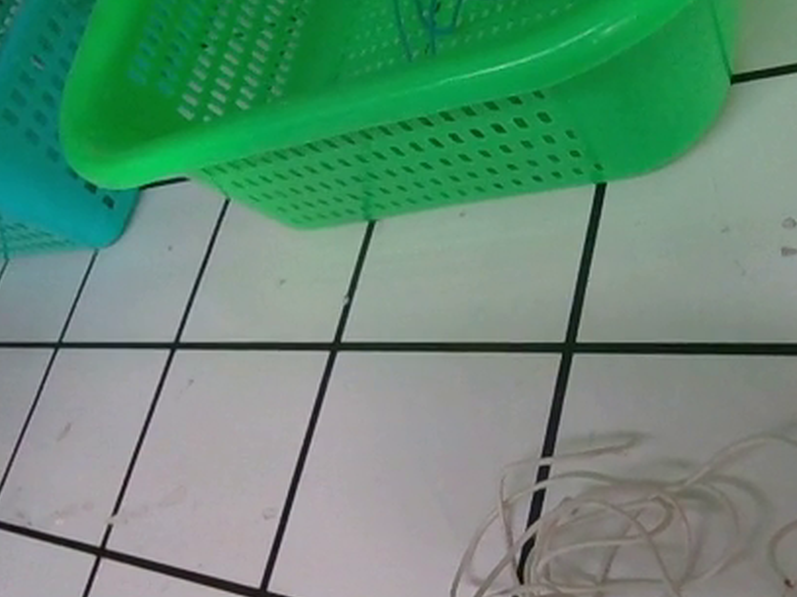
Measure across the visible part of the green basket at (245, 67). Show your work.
Actual size ≈ 24.2 cm
Edge pixels: (71, 74), (729, 74)
Size in pixels = 729 - 71 = 658 px
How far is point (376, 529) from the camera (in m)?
0.267
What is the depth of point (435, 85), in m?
0.189
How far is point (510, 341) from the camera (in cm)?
26.7
